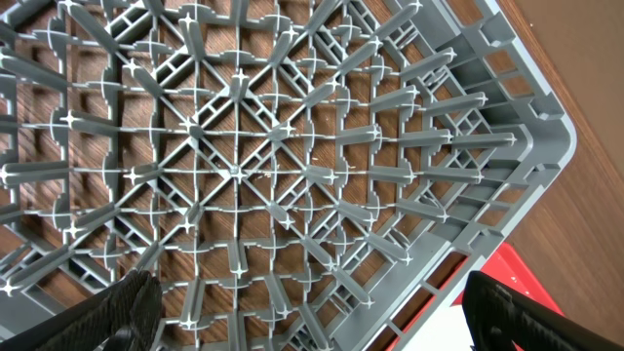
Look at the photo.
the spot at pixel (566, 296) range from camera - 46.6 centimetres
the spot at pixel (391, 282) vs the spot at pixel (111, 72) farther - The spot at pixel (391, 282)
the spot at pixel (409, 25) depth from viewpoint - 35.5 centimetres
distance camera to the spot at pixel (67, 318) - 6.6 centimetres
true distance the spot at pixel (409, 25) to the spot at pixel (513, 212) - 22.8 centimetres
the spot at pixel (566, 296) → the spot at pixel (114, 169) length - 61.6 centimetres
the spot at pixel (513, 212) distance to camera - 30.6 centimetres
